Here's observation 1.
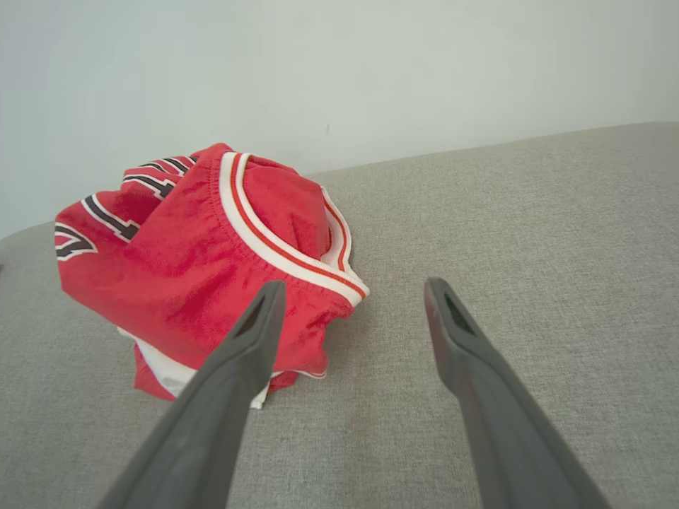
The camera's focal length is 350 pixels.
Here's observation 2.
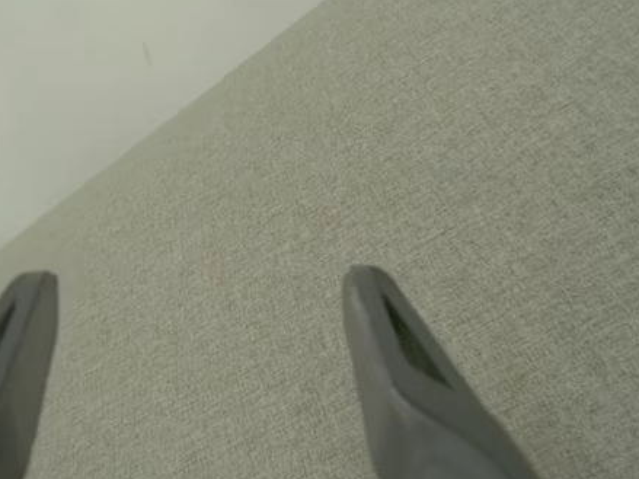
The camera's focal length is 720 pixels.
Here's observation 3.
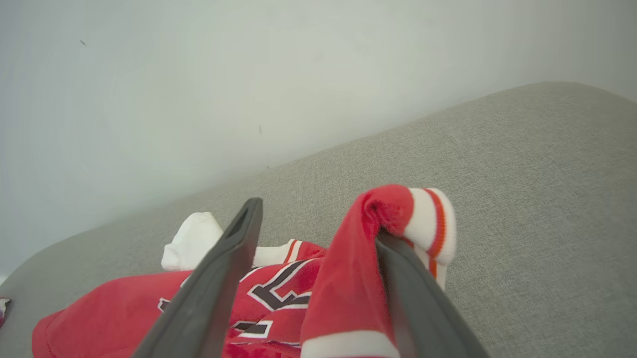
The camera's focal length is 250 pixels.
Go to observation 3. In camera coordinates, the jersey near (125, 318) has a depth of 21.4 cm.
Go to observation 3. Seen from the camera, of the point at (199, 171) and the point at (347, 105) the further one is the point at (199, 171).
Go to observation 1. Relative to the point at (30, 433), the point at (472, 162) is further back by 13.6 cm.
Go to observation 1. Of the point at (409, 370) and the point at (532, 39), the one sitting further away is the point at (532, 39).
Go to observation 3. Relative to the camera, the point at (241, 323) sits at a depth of 15.6 cm.
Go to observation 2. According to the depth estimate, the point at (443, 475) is 7.9 cm from the camera.
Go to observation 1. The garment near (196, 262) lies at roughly 20.5 cm from the camera.
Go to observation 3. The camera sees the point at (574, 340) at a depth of 13.2 cm.
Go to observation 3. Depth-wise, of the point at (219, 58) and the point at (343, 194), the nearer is the point at (343, 194).
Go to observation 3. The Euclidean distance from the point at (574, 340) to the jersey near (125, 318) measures 33.8 cm.
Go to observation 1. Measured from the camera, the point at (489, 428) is 6.5 cm away.
